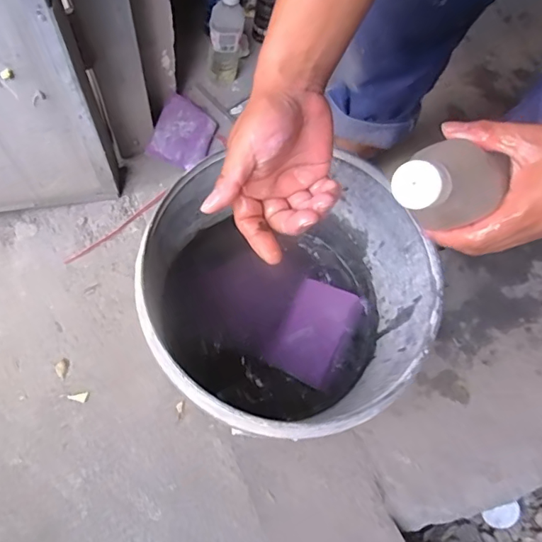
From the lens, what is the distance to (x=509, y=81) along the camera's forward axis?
45.13 inches

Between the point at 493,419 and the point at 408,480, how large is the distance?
0.181 meters

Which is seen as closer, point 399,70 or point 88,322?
point 399,70

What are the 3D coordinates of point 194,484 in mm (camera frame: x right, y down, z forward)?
(-121, 324, 763)

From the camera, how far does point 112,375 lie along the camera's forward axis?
81.3 cm

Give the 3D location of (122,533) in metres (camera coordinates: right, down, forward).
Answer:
(-0.228, 0.394, 0.748)

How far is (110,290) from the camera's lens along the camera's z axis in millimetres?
849

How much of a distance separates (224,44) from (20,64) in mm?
440

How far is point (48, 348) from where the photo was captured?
2.730 feet

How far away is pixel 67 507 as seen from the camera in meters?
0.763

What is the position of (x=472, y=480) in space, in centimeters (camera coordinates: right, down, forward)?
(30.3, 31.6, 82.1)

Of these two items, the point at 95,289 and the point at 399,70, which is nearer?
the point at 399,70

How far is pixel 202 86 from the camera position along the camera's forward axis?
1.014 metres

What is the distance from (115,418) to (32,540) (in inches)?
8.50

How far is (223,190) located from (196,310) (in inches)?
14.41

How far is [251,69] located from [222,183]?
793 mm

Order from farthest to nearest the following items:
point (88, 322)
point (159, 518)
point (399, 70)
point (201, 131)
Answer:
point (201, 131) → point (88, 322) → point (159, 518) → point (399, 70)

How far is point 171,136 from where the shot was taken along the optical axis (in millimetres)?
913

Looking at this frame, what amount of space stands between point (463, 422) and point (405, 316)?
14.25 inches

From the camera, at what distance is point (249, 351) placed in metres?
0.665

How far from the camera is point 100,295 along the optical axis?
2.785 ft

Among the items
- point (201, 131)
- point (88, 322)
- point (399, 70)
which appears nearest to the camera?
point (399, 70)
